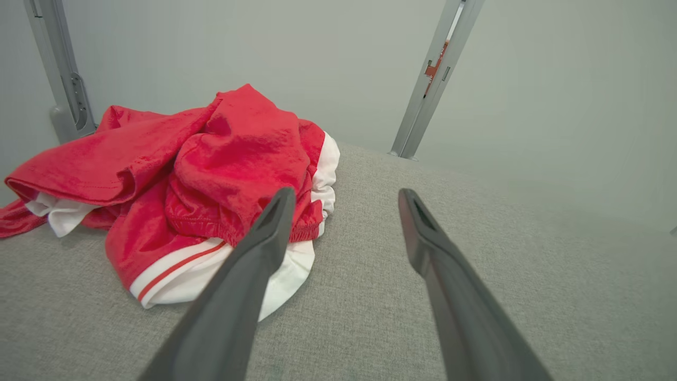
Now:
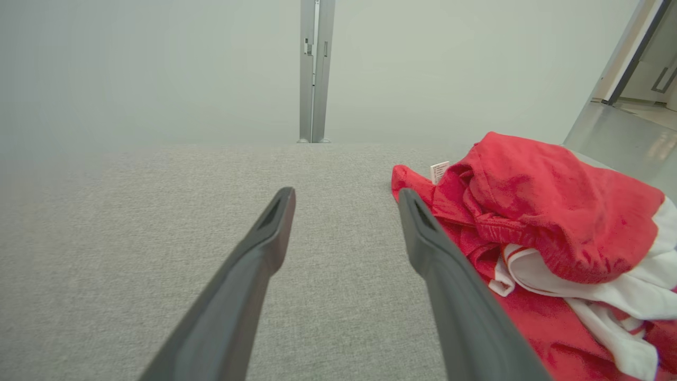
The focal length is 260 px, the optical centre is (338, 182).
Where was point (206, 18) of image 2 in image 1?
[346, 24]
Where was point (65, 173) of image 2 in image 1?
hidden
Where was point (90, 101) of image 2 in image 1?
[226, 73]
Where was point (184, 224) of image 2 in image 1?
hidden
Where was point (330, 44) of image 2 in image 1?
[451, 70]
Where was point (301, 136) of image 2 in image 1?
[393, 149]
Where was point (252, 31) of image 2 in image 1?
[382, 43]
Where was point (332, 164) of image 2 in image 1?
[444, 190]
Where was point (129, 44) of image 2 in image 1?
[274, 33]
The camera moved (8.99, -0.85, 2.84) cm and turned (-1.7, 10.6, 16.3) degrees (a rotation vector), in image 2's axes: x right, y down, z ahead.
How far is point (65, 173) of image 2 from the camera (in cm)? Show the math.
Match in image 1: hidden, so can't triangulate
Estimated depth ~ 31.3 cm
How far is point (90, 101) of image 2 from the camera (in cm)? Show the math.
Match in image 1: (226, 73)
Lens distortion: too large to triangulate
Estimated depth ~ 58.3 cm
